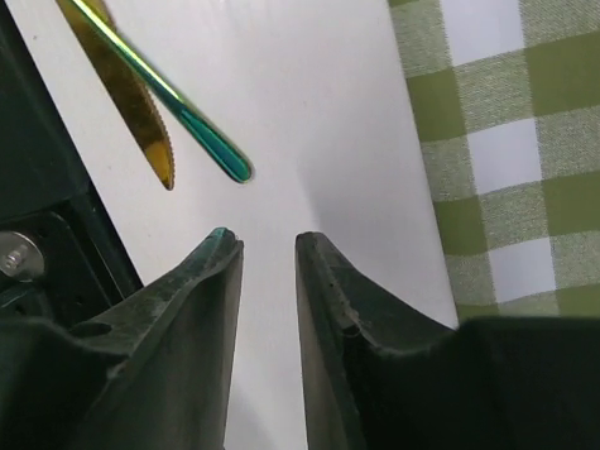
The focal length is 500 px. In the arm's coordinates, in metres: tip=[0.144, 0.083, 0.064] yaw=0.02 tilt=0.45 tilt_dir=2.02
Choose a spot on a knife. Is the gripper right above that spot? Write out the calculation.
Knife: pixel (121, 68)
Where the gripper would land: (295, 163)
Gap right in the image ≈ -0.069 m
Gap up in the image ≈ 0.034 m
Image right, in the arm's axes = (cos(yaw), sin(yaw)) = (cos(0.02), sin(0.02)) = (1.000, 0.020)
Image up, in the arm's axes = (-sin(yaw), cos(yaw)) = (-0.020, 1.000)
Move = gap right × image right + gap up × image up = -0.069 × (1.000, 0.020) + 0.034 × (-0.020, 1.000) = (-0.070, 0.033) m
New position = tip + move = (0.144, 0.083) + (-0.070, 0.033) = (0.074, 0.116) m
Distance to move = √((-0.070)² + 0.033²) = 0.077 m
Lined up (within 0.02 m)? 0.077 ≥ 0.02, so no
